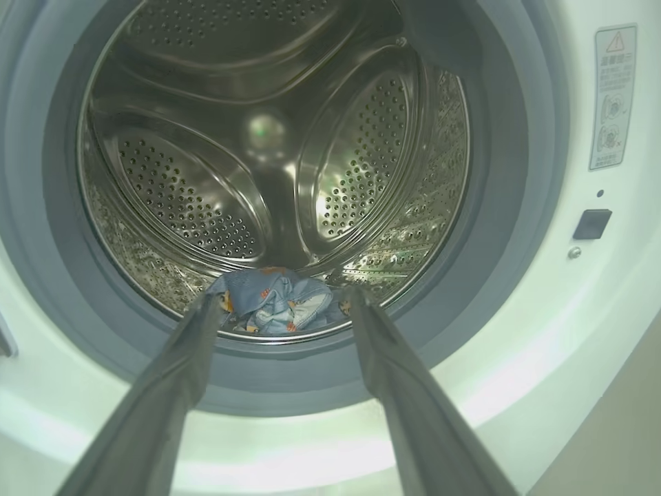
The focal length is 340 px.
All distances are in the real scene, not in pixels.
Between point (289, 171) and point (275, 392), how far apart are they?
0.373 meters

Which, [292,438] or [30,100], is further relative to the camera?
[292,438]

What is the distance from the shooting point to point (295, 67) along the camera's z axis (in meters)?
0.485

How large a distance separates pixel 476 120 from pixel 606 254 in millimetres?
138

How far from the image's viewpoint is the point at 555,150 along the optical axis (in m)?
0.218

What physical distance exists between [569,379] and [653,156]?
179 millimetres

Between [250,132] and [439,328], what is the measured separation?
38.5cm

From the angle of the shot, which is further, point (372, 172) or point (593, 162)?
point (372, 172)

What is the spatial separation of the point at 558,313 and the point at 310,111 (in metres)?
0.404

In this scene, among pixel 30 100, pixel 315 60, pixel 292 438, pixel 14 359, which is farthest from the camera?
pixel 315 60

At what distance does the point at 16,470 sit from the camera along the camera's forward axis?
8.19 inches

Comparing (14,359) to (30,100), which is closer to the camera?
(30,100)

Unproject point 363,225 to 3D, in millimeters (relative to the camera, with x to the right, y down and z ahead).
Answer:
(57, -40, 625)

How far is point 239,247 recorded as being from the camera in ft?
1.941

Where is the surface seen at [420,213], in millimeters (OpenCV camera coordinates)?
(135, -52, 545)

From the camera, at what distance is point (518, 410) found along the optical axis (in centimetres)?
28.7

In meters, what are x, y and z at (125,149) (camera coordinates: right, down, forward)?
(-0.307, -0.149, 0.480)

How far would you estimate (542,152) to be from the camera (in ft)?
0.712

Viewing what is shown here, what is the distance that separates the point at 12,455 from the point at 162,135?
0.423 meters

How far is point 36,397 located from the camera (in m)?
0.208

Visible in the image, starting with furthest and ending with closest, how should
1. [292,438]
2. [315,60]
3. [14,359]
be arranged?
[315,60]
[292,438]
[14,359]

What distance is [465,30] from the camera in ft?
0.652

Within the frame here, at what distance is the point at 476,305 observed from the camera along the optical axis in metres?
0.268
